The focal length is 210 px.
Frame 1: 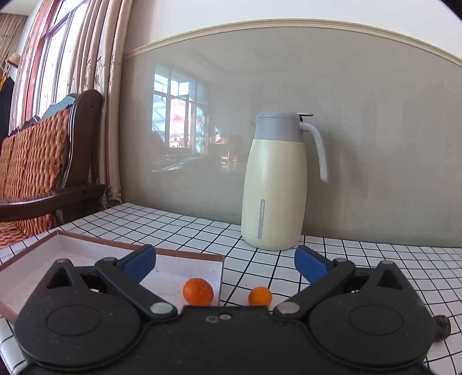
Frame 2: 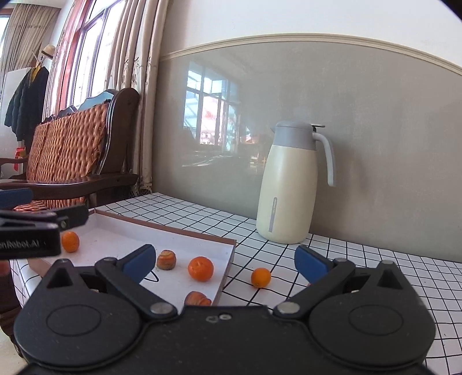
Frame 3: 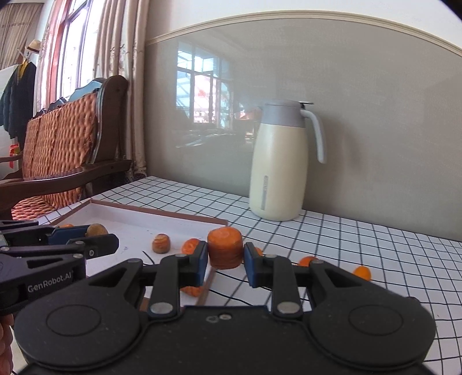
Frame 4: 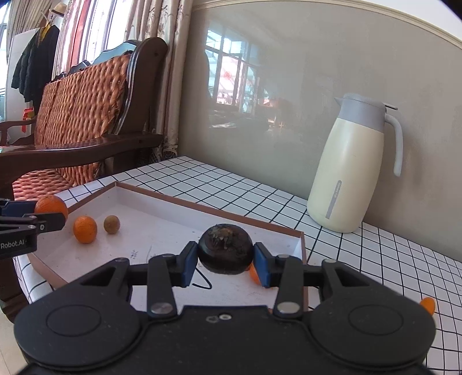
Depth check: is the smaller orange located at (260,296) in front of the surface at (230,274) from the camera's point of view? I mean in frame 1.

Yes

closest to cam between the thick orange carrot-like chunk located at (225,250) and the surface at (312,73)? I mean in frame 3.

The thick orange carrot-like chunk located at (225,250), it seems.

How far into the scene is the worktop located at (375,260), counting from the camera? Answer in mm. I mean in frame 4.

I'd say 320 mm.

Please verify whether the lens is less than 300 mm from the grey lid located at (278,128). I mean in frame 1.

No

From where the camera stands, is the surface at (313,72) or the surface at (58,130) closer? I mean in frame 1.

That would be the surface at (313,72).

